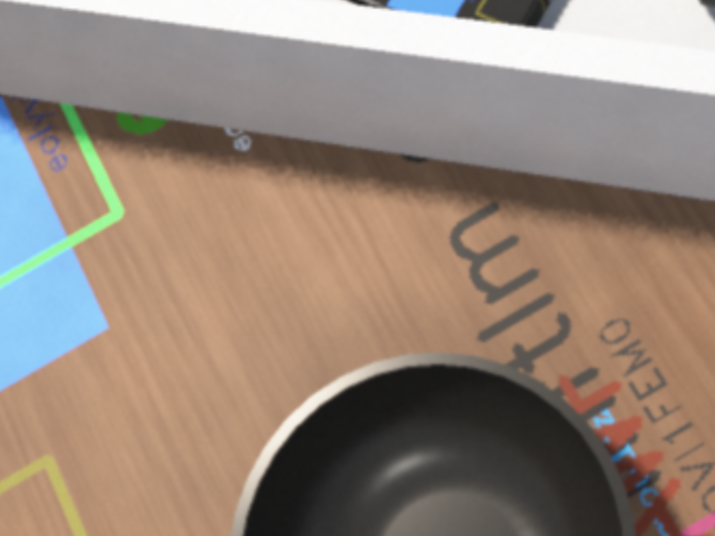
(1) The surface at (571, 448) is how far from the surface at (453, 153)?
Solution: The segment joining the surface at (453, 153) and the surface at (571, 448) has a length of 9.4 cm.
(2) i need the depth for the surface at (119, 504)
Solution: The surface at (119, 504) appears at a camera distance of 41.7 cm.
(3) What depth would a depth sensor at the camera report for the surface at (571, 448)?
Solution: Relative to the camera, the surface at (571, 448) sits at a depth of 37.1 cm.
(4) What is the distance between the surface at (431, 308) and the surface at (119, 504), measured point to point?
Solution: The surface at (431, 308) and the surface at (119, 504) sit about 10.2 cm from each other.
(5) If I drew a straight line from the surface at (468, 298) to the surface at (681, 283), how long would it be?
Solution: Measured point to point, the surface at (468, 298) and the surface at (681, 283) are 5.9 cm apart.
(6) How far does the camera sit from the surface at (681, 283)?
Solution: Relative to the camera, the surface at (681, 283) sits at a depth of 39.6 cm.
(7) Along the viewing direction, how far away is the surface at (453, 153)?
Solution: The distance between the lens and the surface at (453, 153) is 41.6 cm.
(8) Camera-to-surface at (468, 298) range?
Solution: The distance from the camera to the surface at (468, 298) comes out to 40.9 cm.
